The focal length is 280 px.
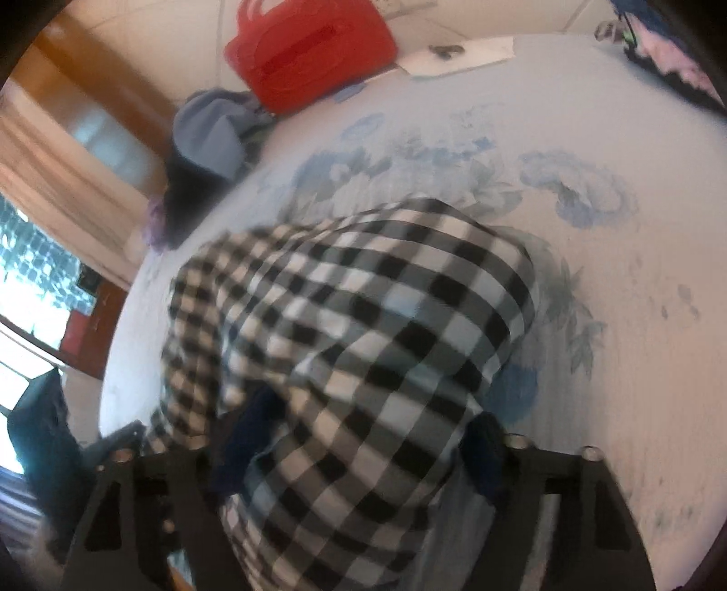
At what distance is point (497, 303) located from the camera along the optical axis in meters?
0.09

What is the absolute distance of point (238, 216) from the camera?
1.166 feet

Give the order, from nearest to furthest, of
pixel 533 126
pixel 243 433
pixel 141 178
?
pixel 243 433 → pixel 533 126 → pixel 141 178

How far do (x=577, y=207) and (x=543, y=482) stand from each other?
0.16 meters

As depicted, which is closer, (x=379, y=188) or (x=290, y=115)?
(x=379, y=188)

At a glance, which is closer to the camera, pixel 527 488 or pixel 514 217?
pixel 527 488

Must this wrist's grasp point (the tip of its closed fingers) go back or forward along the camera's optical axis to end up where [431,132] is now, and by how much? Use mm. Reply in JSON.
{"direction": "forward", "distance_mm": 98}

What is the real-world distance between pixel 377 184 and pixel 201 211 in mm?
366

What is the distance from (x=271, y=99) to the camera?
416 mm

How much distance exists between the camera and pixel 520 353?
0.381 feet

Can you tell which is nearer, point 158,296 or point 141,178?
point 158,296

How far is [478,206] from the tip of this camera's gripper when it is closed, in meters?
0.14

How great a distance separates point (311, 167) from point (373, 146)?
3.37 inches

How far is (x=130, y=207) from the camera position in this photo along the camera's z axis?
1.21m

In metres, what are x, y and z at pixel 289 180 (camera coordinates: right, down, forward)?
(-0.088, -0.165, 0.324)

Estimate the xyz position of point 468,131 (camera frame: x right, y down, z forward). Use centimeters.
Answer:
(10.1, -16.2, 20.4)

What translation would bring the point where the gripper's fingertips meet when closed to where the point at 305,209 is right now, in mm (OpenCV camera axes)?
(-54, -136, 135)

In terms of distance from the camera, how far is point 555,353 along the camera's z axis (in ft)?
0.35

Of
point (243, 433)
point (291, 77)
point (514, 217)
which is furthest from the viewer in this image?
point (291, 77)

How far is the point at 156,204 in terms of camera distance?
443 millimetres

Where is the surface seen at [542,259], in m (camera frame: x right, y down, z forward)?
(0.102, -0.027, 0.128)

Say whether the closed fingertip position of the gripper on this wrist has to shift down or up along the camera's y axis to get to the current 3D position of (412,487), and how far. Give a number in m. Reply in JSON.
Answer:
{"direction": "down", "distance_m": 0.023}

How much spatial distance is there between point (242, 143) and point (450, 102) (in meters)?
0.38

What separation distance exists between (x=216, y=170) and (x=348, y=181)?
282mm

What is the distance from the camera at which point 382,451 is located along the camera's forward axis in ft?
0.27

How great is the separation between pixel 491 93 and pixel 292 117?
0.45 metres

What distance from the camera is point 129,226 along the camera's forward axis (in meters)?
1.23
